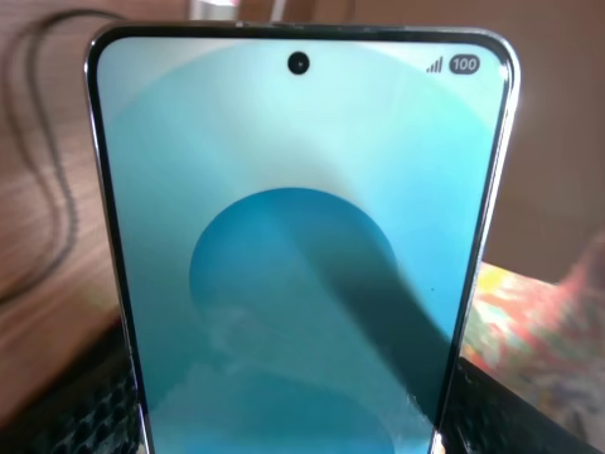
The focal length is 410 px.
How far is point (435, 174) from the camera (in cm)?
7.3
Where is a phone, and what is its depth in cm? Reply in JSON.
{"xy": [301, 140], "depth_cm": 7.2}
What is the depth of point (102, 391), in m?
0.075
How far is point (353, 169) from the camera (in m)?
0.073
